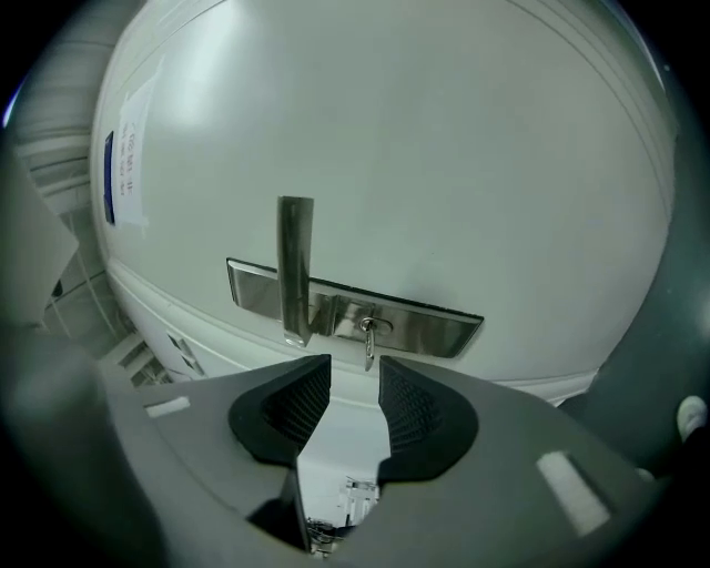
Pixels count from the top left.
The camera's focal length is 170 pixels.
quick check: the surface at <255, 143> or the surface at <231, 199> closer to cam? The surface at <255, 143>
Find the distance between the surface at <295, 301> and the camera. 0.125 m
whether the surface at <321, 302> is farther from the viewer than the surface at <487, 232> Yes
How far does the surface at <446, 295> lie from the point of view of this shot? 0.163 m
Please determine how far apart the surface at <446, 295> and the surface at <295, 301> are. 0.147 m
